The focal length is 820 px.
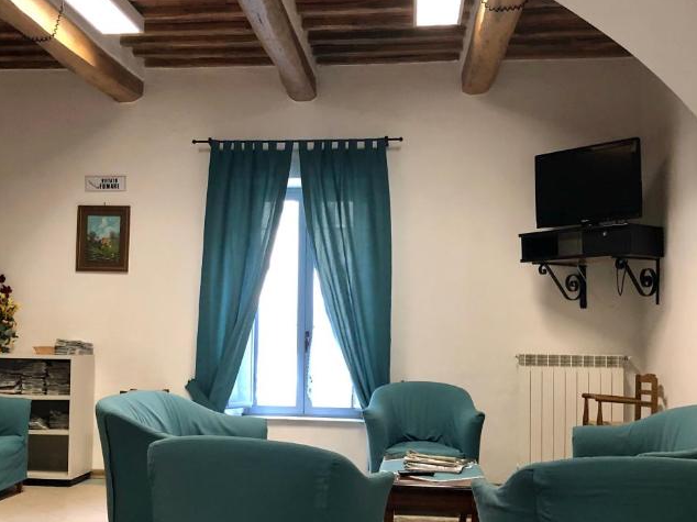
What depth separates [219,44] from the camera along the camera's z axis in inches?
236

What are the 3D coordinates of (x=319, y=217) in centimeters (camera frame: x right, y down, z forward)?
(-22, -33, 624)

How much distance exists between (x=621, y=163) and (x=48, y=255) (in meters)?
4.32

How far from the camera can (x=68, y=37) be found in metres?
5.26

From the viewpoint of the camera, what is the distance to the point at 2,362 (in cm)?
615

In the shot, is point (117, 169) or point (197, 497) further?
point (117, 169)

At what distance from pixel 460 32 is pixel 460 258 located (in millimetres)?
1603

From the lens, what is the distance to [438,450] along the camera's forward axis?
16.6ft

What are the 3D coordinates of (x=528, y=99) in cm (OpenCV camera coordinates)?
(132, -119, 630)

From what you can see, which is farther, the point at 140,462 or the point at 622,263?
the point at 622,263

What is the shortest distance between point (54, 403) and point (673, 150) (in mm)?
4748

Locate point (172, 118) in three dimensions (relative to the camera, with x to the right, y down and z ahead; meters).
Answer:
(-1.40, -1.13, 6.50)

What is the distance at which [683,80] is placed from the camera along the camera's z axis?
2.11 metres

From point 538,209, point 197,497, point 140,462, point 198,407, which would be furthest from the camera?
point 538,209

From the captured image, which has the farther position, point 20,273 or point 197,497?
point 20,273

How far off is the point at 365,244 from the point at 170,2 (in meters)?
2.19

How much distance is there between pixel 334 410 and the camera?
6.29m

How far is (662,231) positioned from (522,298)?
1052 mm

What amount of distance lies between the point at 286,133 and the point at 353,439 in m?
2.41

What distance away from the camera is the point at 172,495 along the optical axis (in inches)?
99.8

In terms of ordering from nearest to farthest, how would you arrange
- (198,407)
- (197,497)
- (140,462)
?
(197,497) < (140,462) < (198,407)

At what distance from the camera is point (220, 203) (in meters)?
6.28

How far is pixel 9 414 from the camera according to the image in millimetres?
5510
